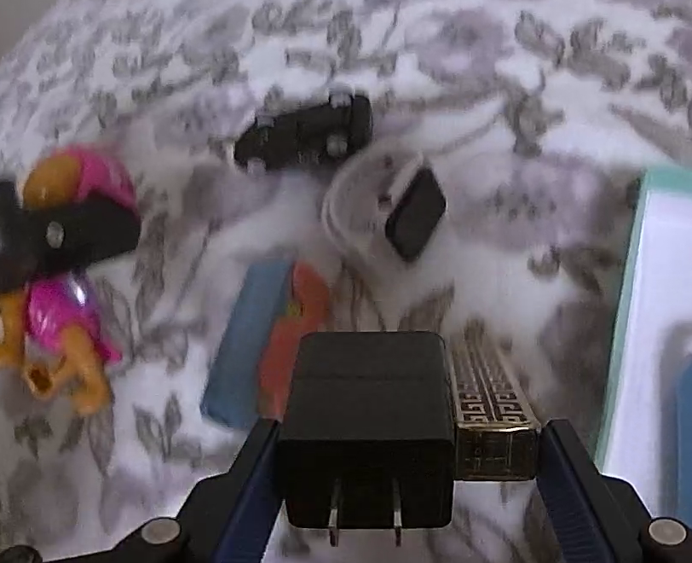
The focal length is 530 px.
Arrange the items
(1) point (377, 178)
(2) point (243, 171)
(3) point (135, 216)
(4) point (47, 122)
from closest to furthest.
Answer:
(3) point (135, 216), (1) point (377, 178), (2) point (243, 171), (4) point (47, 122)

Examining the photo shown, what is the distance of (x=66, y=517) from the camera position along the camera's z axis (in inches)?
8.37

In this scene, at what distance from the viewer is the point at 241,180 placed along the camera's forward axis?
27.3 cm

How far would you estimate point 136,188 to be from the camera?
0.30m

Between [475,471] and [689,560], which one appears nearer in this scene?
[689,560]

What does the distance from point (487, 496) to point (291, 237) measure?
0.14 metres

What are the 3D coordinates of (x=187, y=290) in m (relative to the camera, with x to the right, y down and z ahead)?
(-0.078, 0.004, 0.249)

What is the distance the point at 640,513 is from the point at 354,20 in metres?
0.33

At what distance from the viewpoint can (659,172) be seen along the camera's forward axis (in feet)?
0.54

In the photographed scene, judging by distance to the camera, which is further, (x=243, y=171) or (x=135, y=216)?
(x=243, y=171)

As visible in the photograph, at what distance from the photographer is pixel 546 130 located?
0.720ft

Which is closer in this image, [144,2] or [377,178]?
[377,178]

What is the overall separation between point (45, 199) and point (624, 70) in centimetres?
26.0

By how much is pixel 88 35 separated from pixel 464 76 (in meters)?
0.46

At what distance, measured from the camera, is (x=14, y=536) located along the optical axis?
0.713 feet

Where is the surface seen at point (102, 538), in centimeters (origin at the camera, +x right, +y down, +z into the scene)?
(-11.4, 11.5, 20.1)

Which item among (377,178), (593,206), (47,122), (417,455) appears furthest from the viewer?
(47,122)

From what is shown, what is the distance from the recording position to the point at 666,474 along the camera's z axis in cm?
14.1

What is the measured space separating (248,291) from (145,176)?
0.16m

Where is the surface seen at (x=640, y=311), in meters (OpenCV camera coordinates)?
(0.107, 0.011, 0.170)

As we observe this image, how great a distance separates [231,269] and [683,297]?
0.20 m

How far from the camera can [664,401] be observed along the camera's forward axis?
5.99 inches

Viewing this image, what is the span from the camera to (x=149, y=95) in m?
0.36
